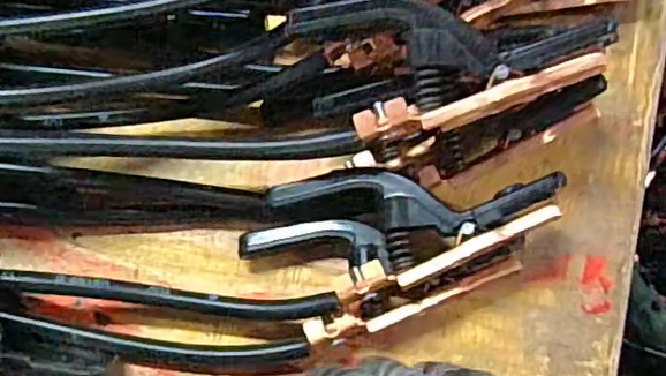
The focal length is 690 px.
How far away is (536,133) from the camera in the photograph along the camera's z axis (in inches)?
11.41

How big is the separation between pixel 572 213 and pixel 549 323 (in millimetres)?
51

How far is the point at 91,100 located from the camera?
1.021 ft

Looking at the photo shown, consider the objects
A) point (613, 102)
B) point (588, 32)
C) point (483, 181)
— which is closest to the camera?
point (588, 32)

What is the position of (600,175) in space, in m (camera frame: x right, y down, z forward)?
(0.123, -0.006, 0.318)

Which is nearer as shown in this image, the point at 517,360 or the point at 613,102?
the point at 517,360

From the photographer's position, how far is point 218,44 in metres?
0.330

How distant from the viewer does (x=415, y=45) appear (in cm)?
26.1

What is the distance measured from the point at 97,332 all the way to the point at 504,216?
6.98 inches

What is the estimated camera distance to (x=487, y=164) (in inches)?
11.63

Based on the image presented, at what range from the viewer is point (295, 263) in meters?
0.311

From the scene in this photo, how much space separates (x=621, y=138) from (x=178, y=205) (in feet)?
0.687

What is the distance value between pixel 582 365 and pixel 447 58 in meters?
0.144

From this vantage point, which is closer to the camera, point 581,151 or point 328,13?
point 328,13

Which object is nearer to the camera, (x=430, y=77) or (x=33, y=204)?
(x=430, y=77)

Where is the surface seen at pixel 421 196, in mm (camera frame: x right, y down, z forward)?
(35, 3, 278)

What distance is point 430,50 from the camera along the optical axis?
25.9 cm

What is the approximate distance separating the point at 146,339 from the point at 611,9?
270mm

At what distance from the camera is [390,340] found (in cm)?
29.8

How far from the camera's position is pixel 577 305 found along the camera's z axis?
0.992ft

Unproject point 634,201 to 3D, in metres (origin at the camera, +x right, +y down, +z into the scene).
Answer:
(0.137, 0.006, 0.314)

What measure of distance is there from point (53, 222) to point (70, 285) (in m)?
0.050

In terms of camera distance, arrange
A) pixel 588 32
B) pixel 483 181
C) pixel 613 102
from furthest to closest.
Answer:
pixel 613 102 → pixel 483 181 → pixel 588 32
